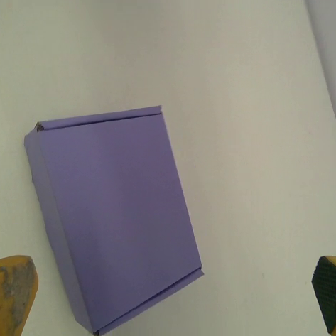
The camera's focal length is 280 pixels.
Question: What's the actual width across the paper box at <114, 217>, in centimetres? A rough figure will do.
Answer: About 11 centimetres

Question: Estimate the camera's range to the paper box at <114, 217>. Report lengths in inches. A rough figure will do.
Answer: About 8 inches

